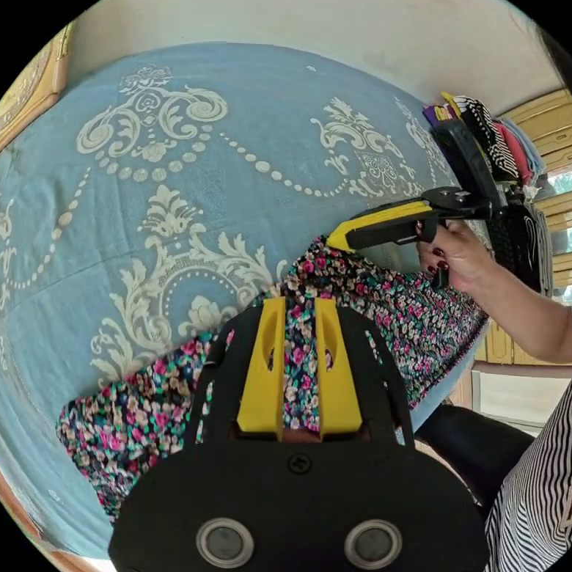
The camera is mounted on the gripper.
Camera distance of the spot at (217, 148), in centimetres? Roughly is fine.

26

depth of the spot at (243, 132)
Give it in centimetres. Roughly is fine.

28

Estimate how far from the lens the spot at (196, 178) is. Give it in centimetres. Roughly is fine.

24

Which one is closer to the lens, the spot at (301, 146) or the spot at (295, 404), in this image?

spot at (295, 404)

